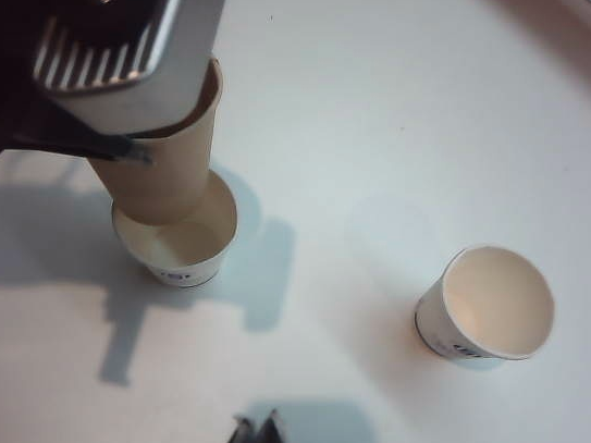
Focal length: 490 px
Estimate the camera's range to point (x=171, y=348).

That's 0.35 m.

Tell me the distance from the viewpoint to point (x=507, y=360).

0.38 m from the camera.

Give me the range from the camera to point (x=506, y=121).

Close to 0.47 m.

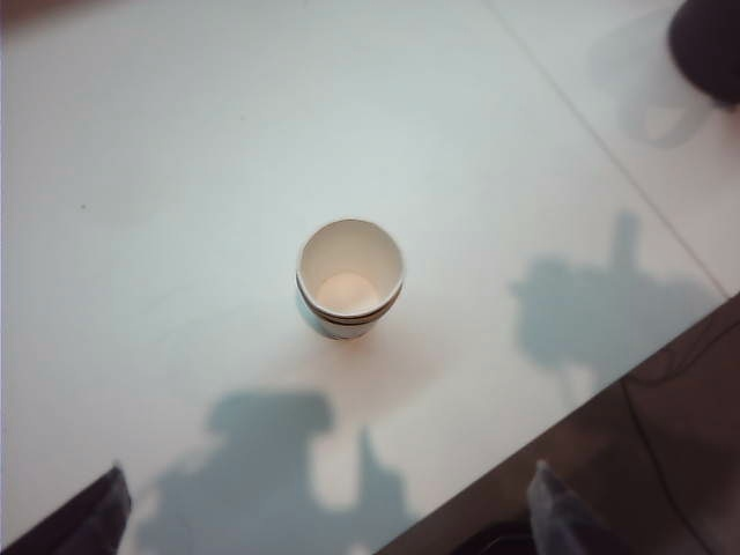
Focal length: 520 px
Estimate the camera's range to point (x=670, y=220).

That's 0.53 m.

Tell me the distance from the viewpoint to point (x=296, y=421).

0.43 m from the camera.

Give me the range from the camera to point (x=282, y=434).

Close to 0.42 m.

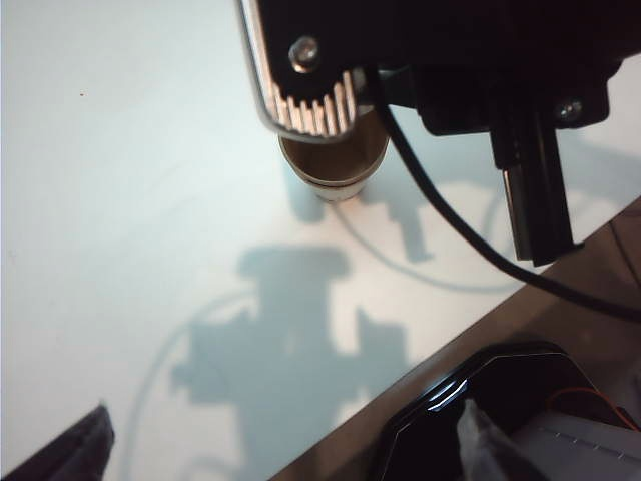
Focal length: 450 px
Estimate the camera's range to point (x=588, y=277).

That's 1.11 m.

Tell me the distance from the viewpoint to point (x=188, y=42).

0.43 m from the camera.

Give me the range from the camera to point (x=335, y=324).

Close to 0.39 m.

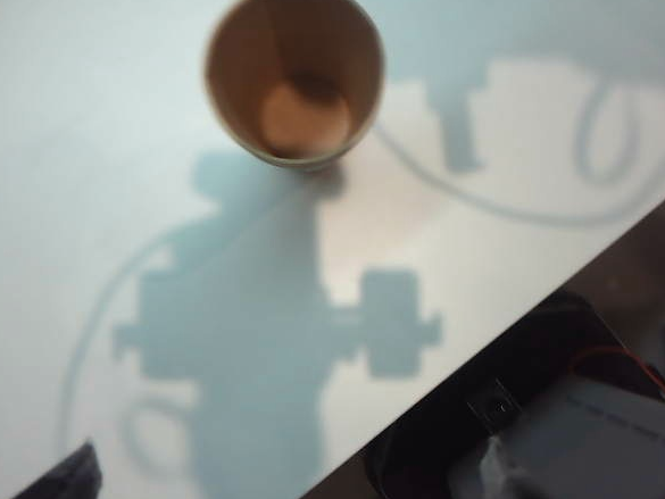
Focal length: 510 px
Estimate the camera's range to point (x=99, y=263).

That's 0.32 m.

Tell me the distance from the viewpoint to point (x=26, y=77).

0.31 m from the camera.

Give me the range from the camera to point (x=100, y=111).

Close to 0.32 m.

